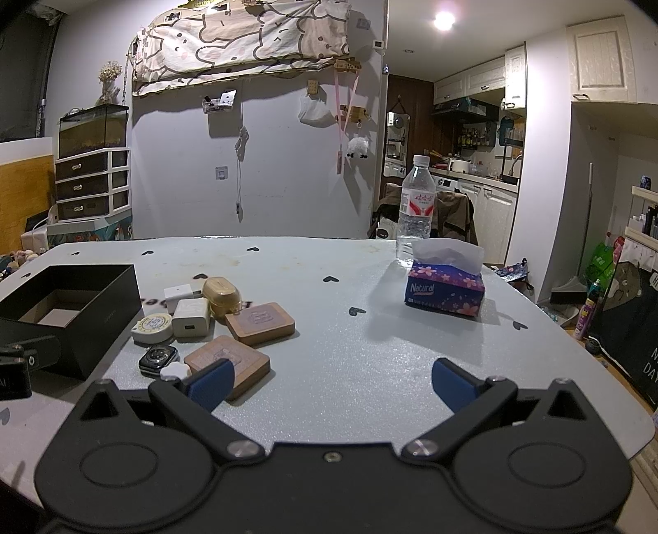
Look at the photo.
is the bottle near 415,209 behind the spot at 188,449 depth-wise
(yes/no) Answer: yes
What distance is the spot at 499,393 from the camera at? Answer: Maybe 2.9 in.
Nearer to camera: the spot at 249,130, or the spot at 417,255? Answer: Going with the spot at 417,255.
Tell me if the spot at 548,346 is nearer to the camera than 30 in. (yes/no) Answer: yes
Estimate the camera's range to the spot at 209,125. Answer: 43.1 in from the camera.
How far back from the lens is the spot at 237,178? Answer: Depth: 47.6 in.
